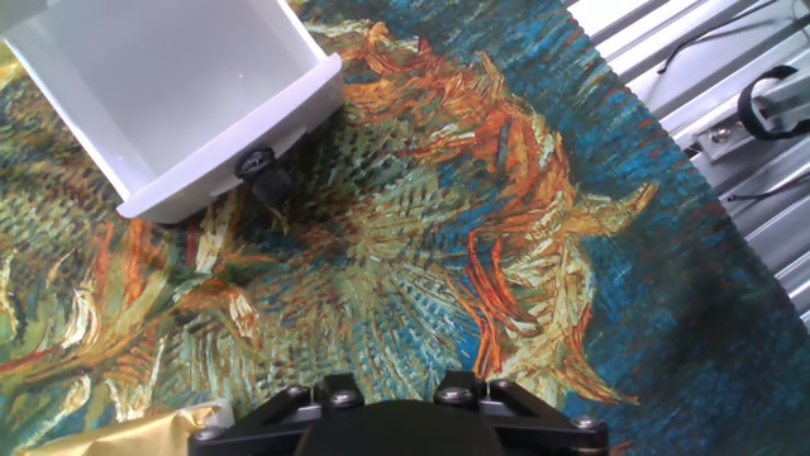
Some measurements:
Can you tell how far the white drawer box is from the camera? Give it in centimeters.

45 cm

